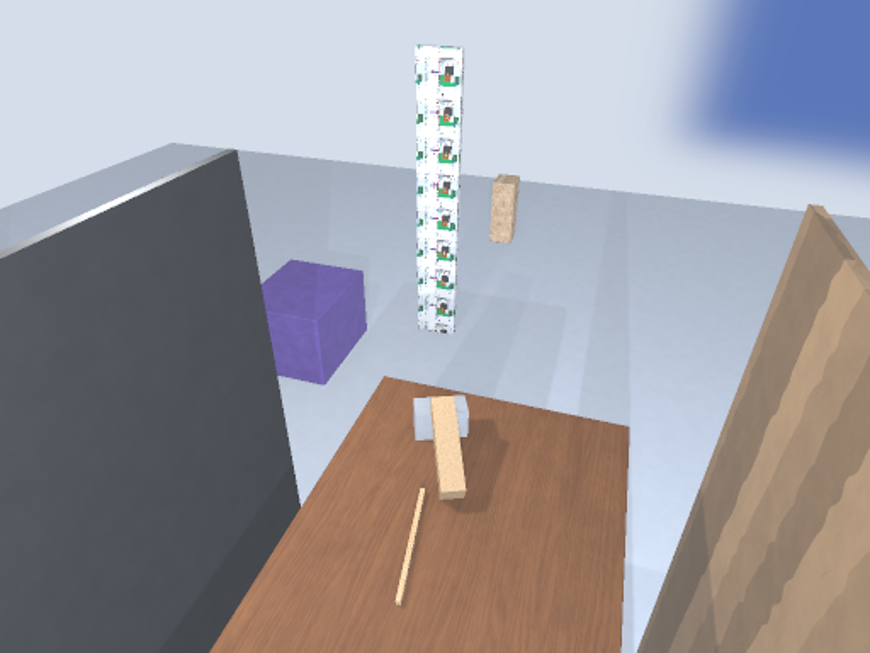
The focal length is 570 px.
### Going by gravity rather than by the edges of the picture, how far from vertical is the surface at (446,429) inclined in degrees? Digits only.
67

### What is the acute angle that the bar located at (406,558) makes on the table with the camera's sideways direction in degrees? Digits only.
81

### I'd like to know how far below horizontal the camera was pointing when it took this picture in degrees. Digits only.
33

